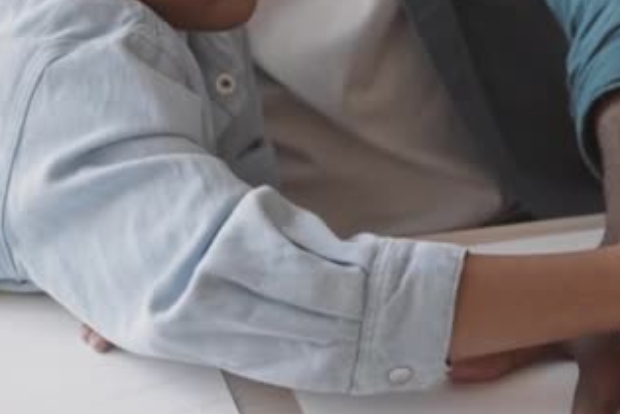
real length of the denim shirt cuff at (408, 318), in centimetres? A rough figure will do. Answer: 9
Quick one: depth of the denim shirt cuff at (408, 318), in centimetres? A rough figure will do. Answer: 146
